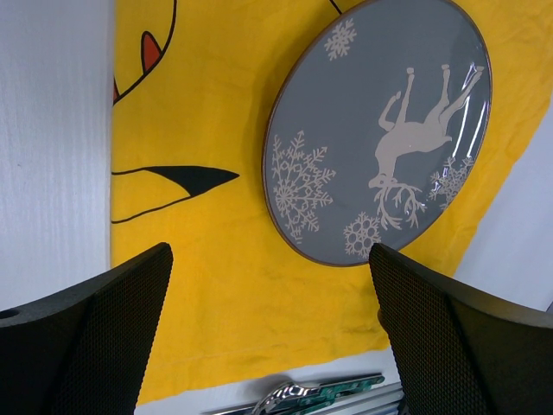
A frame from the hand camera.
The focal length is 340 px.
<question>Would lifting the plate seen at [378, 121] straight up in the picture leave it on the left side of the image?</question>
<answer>no</answer>
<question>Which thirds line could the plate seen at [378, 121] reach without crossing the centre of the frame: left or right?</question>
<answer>right</answer>
